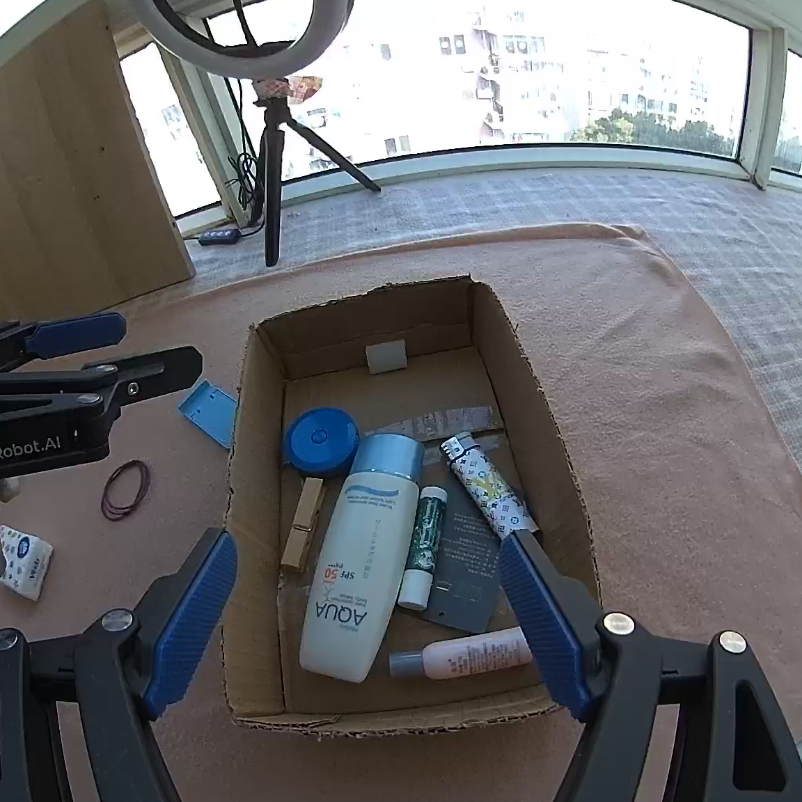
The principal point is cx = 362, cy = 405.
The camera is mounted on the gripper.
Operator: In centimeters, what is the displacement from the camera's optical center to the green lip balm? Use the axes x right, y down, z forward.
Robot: 3.1, 6.7, 22.3
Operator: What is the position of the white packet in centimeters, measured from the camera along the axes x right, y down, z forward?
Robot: -28.7, 11.8, 26.3
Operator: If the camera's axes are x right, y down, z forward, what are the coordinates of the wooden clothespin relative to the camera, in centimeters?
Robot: -3.8, 6.3, 25.3
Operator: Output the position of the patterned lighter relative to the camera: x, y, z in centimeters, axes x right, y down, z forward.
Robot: 7.0, 3.8, 24.3
